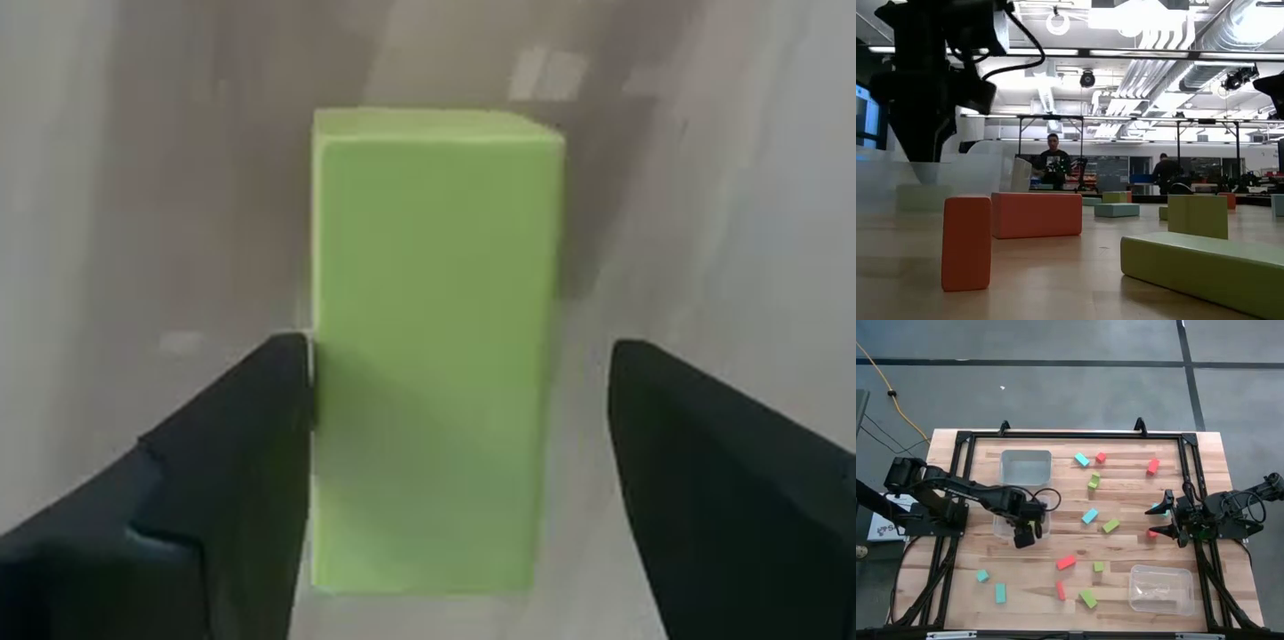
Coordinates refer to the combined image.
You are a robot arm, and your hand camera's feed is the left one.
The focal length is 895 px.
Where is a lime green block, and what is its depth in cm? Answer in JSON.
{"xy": [430, 347], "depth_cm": 10.1}
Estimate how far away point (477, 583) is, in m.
0.11
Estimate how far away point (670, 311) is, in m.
0.15
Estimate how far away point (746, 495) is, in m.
0.07
